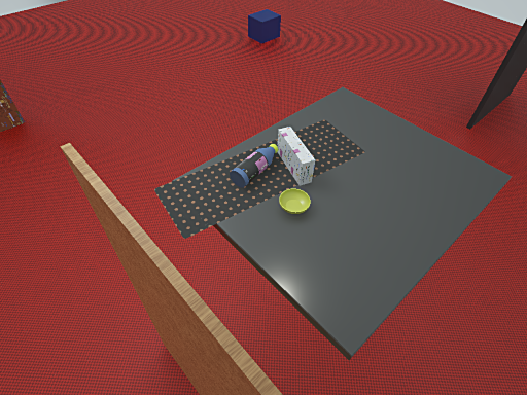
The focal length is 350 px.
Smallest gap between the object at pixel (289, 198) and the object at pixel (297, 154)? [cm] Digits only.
3.7
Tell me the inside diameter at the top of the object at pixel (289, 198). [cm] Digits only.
8.0
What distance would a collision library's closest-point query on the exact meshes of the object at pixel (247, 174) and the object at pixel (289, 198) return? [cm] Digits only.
9.6
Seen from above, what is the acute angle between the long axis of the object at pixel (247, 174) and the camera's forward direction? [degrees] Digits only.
36
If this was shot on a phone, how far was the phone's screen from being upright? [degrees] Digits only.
48
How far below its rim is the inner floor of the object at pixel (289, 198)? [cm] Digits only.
2.3
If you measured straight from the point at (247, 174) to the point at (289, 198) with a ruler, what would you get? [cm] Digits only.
13.4
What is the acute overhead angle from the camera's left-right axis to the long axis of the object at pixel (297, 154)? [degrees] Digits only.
68
